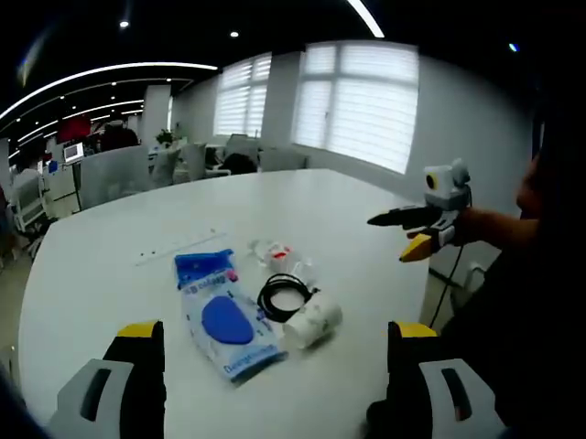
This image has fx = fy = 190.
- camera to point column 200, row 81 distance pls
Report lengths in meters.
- Point column 200, row 81 sits about 4.221 m away.
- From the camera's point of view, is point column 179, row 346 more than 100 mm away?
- yes
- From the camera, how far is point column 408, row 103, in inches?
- The depth is 61.2 in.
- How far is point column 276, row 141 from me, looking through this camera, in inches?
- Its depth is about 122.4 in.
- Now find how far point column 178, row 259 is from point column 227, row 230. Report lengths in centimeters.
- It comes to 23.6 cm.
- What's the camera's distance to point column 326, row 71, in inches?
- Looks like 82.2 in.
